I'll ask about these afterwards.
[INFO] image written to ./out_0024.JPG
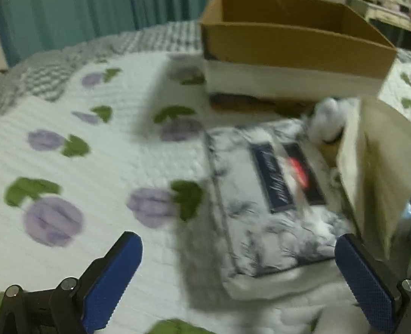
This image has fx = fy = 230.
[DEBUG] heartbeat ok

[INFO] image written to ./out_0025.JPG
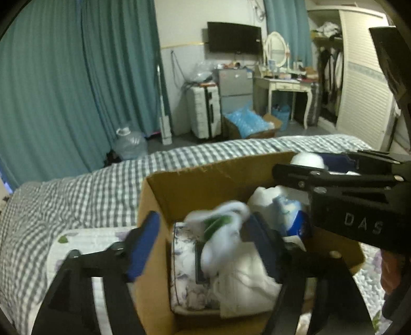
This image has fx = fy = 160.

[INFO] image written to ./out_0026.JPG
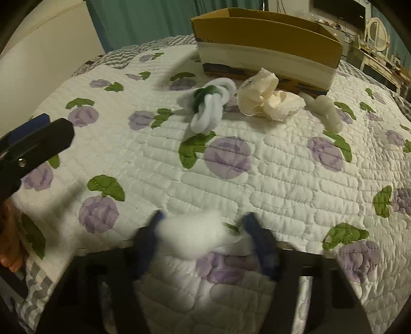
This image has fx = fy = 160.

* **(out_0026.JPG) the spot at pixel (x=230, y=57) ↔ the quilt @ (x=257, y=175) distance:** 18.3 centimeters.
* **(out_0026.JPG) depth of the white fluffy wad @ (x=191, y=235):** 9.9 centimeters.
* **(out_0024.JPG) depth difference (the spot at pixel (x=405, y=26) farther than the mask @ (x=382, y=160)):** 106.7 centimeters.
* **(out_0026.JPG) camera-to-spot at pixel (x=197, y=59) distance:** 28.9 centimeters.
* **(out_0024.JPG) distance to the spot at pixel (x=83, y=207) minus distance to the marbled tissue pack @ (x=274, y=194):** 3.7 centimeters.
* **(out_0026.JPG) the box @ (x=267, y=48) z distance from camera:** 15.3 centimeters.
